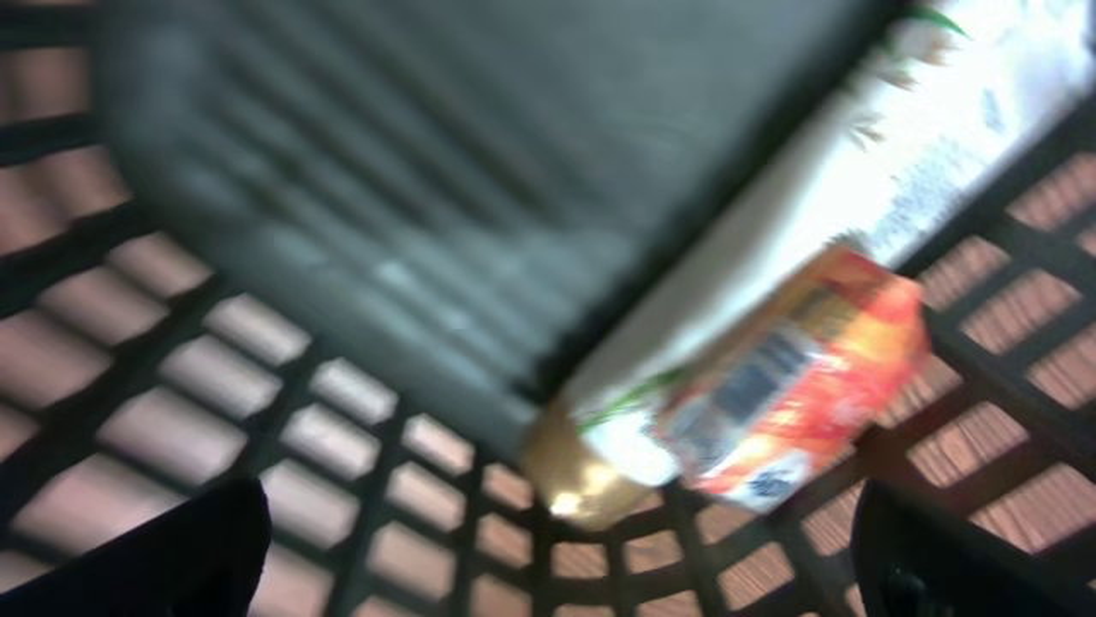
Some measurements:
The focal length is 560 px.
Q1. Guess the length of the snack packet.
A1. My estimate is 7.5 centimeters.

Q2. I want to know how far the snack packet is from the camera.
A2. 13.9 centimeters or so.

